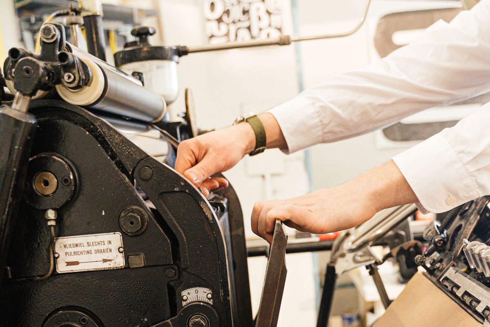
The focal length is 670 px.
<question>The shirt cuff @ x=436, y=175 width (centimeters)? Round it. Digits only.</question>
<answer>10</answer>
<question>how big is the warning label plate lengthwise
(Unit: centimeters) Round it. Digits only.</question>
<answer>9</answer>
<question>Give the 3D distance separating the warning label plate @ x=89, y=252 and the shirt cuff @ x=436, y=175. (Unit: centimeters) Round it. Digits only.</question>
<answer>46</answer>
